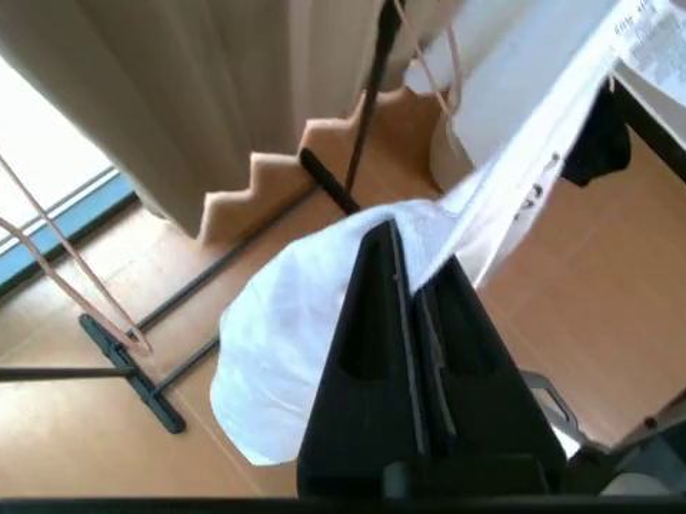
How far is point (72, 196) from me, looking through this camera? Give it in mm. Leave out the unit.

1268

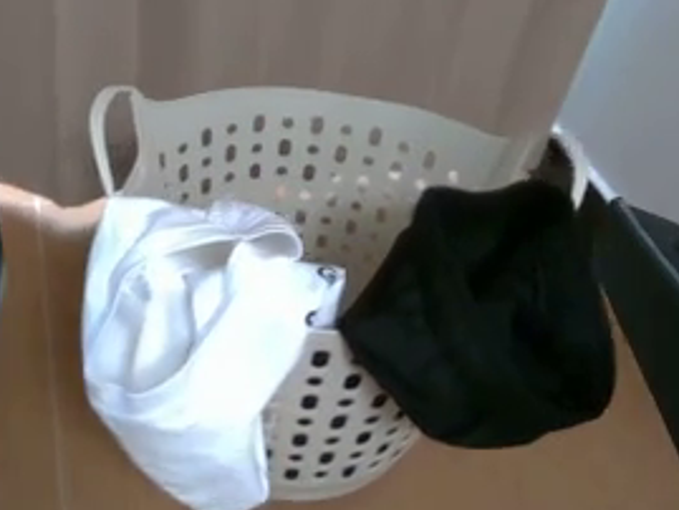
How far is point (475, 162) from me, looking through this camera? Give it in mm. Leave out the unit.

934

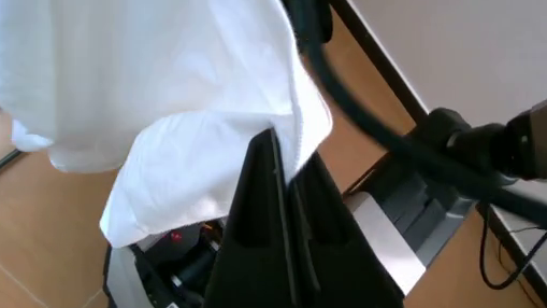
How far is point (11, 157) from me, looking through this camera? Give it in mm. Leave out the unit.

1039

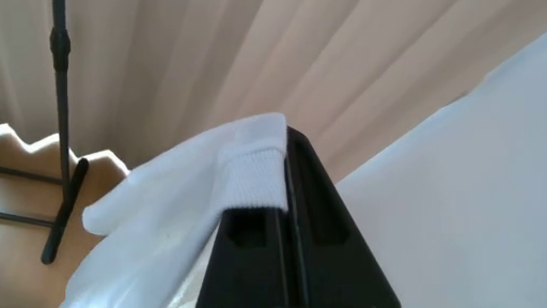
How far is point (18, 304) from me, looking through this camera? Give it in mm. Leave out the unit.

1045

